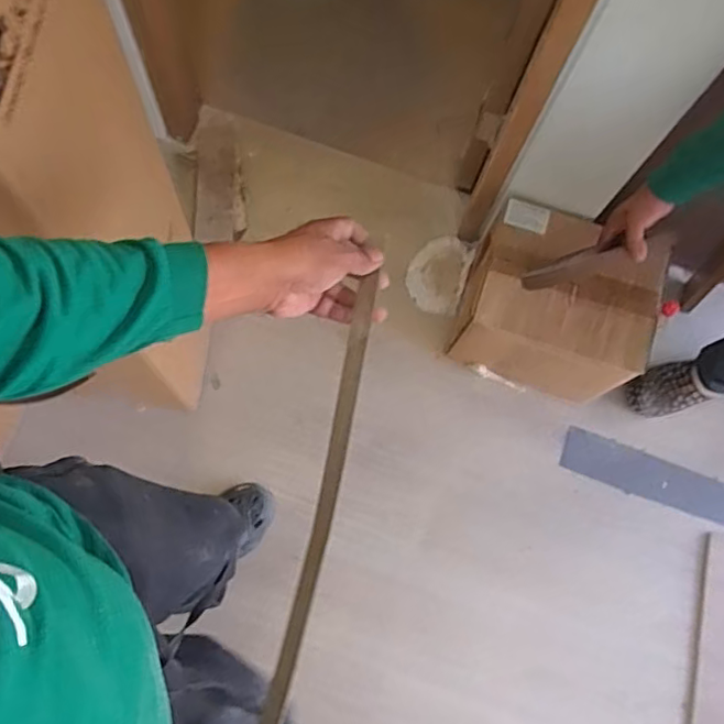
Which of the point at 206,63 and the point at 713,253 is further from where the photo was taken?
the point at 206,63

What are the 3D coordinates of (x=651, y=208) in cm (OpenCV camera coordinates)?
(42.5, -22.4, 97.7)

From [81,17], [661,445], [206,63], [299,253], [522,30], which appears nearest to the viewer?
[299,253]

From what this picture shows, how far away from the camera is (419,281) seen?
1.498 m

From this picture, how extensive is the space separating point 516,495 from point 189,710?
3.154 ft

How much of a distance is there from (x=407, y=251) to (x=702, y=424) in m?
0.754

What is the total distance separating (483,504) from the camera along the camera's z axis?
1.413 m

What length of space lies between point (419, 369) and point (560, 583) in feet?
1.806

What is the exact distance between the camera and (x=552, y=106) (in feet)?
3.447

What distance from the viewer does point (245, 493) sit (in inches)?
52.69

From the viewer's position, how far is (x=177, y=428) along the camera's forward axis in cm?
139.8

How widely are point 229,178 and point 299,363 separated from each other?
483mm

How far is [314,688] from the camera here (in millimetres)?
1274

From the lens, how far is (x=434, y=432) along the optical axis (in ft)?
4.679

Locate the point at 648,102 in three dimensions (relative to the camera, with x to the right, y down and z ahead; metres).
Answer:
(0.424, -0.382, 0.995)

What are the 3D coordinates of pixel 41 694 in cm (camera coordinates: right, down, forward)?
(-14.4, 14.9, 28.0)

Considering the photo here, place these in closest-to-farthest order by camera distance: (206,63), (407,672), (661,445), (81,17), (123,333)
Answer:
(123,333)
(81,17)
(407,672)
(661,445)
(206,63)

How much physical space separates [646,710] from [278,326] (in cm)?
110.2

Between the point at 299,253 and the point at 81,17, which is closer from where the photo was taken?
the point at 299,253

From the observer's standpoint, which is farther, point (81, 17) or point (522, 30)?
point (522, 30)

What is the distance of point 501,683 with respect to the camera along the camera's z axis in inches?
51.31

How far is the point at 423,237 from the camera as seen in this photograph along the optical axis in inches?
60.05

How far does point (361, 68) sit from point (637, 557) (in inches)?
52.83
